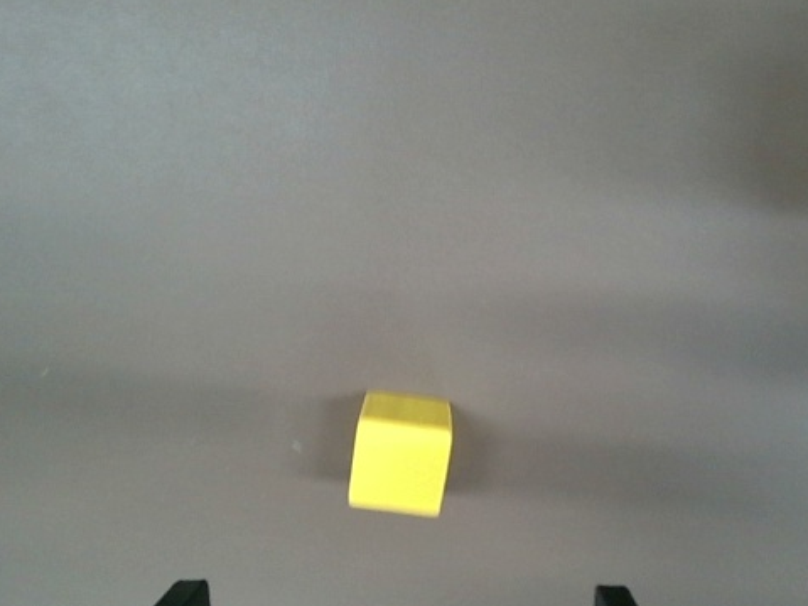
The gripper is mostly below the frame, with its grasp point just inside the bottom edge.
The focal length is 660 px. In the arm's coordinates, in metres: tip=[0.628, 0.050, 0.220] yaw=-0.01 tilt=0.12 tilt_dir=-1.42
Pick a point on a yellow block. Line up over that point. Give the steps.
Yellow block: pixel (404, 429)
Where the gripper would land: (420, 375)
Error right in the picture ≈ -0.008 m
Error up in the picture ≈ -0.015 m
Picture right, in the arm's axes = (cos(yaw), sin(yaw)) = (cos(-0.01), sin(-0.01)) = (1.000, -0.010)
Picture up, in the arm's axes = (-sin(yaw), cos(yaw)) = (0.010, 1.000)
Move = error right · picture right + error up · picture up = -0.008 · (1.000, -0.010) + (-0.015) · (0.010, 1.000) = (-0.008, -0.015) m
Target = tip + move = (0.628, 0.050) + (-0.008, -0.015) = (0.620, 0.035) m
Length of the move = √((-0.008)² + (-0.015)²) = 0.017 m
Lined up to begin with (within 0.02 m)? 0.017 < 0.02, so yes
